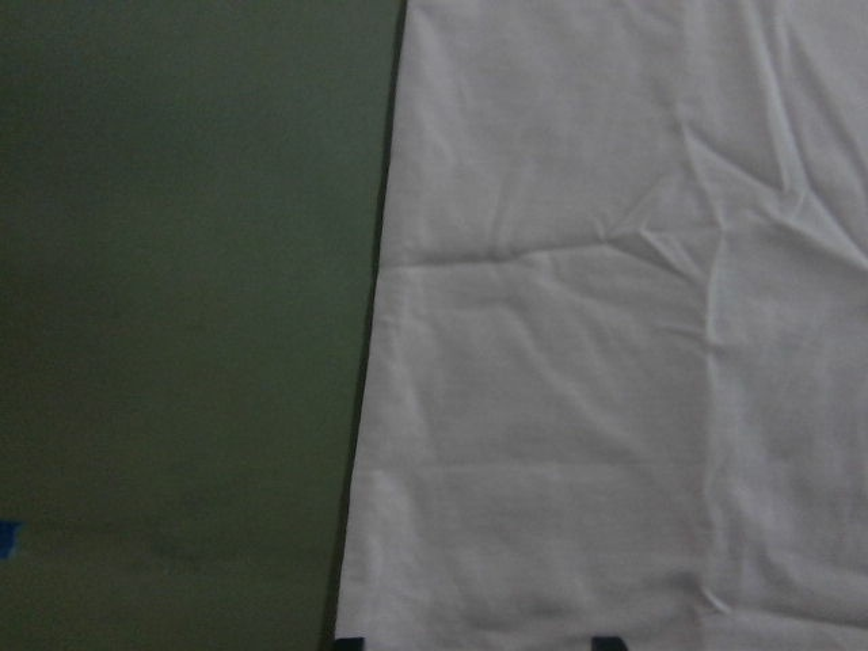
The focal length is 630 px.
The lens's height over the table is 189 mm.
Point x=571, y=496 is 0 mm above the table.
